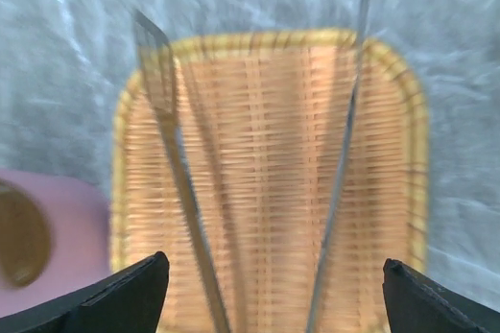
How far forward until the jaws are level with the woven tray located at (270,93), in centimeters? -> 13.6 centimeters
